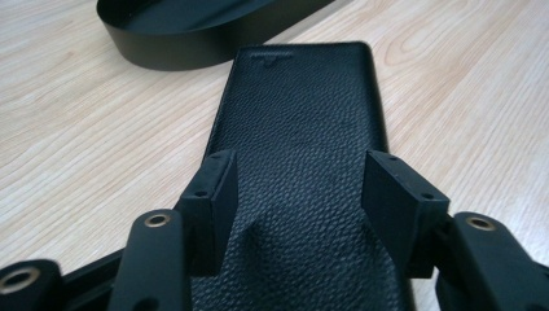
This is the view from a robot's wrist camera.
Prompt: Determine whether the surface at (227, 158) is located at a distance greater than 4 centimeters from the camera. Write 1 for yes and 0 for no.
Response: 1

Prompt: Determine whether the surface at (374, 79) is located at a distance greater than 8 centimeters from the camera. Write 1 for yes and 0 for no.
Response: 1

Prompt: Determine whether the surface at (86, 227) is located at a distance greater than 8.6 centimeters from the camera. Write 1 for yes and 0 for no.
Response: 1

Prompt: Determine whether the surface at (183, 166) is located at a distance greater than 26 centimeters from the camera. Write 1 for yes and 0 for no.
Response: 0

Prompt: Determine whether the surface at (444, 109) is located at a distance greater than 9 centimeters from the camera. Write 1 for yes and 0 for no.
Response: 1

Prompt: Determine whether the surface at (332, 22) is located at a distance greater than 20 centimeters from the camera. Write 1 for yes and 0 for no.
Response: 1

